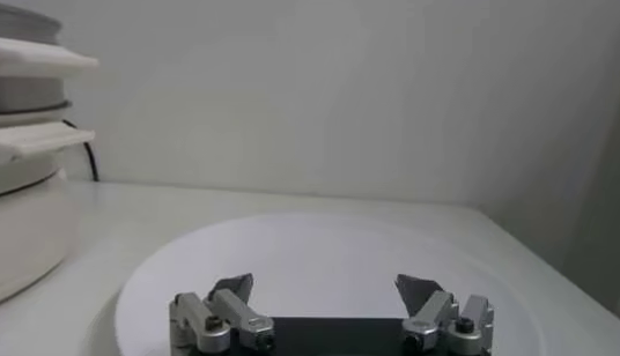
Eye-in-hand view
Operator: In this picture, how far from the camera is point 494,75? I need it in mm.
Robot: About 571 millimetres from the camera.
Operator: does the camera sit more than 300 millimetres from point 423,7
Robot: yep
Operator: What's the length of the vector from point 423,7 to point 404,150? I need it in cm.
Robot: ~20.8 centimetres
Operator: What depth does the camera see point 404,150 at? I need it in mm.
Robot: Roughly 605 millimetres from the viewpoint.
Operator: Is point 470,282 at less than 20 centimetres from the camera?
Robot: nope
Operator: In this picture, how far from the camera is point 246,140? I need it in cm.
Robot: 60.1 centimetres.
